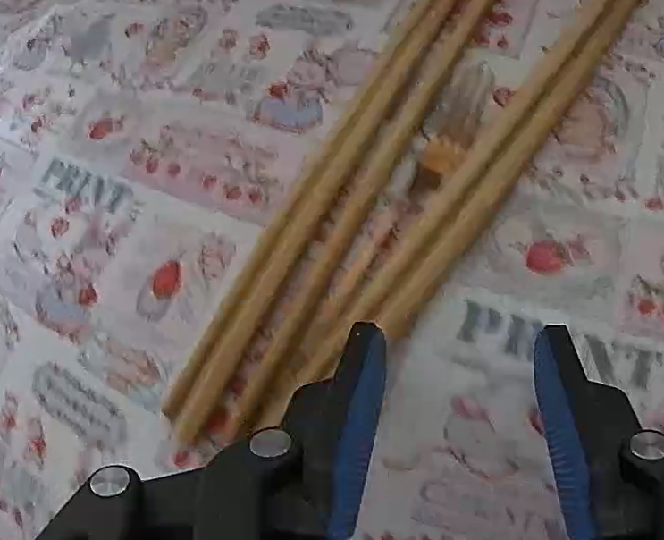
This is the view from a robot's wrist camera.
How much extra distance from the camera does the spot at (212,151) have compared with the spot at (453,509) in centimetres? 6.5 cm
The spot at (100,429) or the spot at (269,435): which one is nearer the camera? The spot at (269,435)
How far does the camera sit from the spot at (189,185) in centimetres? 18.1 cm
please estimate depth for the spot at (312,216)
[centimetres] 16.2 cm
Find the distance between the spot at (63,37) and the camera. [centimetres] 24.8 cm
